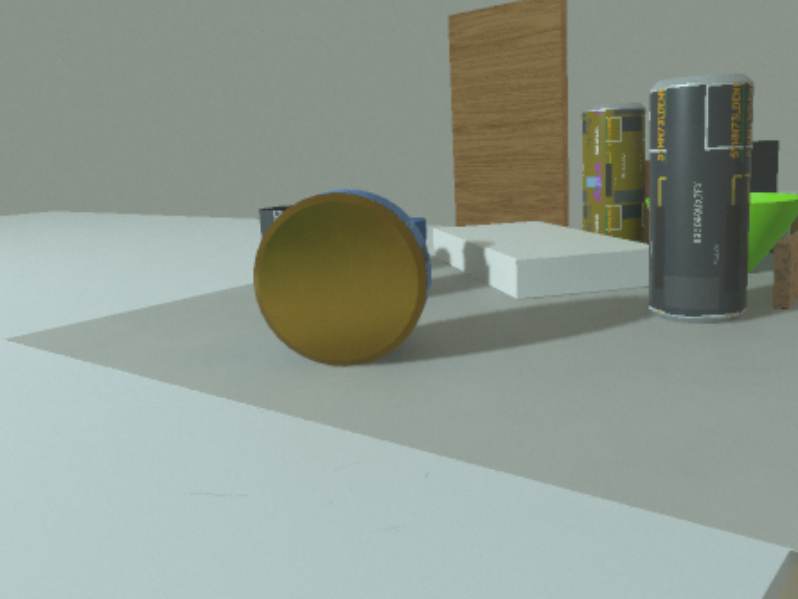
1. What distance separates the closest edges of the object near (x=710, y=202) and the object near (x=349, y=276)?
Roughly 0.136 m.
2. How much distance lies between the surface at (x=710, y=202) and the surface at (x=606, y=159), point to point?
Roughly 0.226 m.
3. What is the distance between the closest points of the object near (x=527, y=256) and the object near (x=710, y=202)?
Roughly 0.057 m.
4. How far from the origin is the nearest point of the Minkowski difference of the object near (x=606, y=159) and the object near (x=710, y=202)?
Roughly 0.169 m.
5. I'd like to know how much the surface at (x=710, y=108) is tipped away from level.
Roughly 90°.
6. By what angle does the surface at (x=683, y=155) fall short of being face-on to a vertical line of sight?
Roughly 90°.
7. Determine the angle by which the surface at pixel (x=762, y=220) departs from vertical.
Roughly 27°.
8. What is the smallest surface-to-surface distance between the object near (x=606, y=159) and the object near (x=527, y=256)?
Roughly 0.007 m.
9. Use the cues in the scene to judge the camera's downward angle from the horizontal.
Roughly 12°.
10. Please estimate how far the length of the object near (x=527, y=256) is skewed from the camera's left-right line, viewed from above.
Roughly 78°.
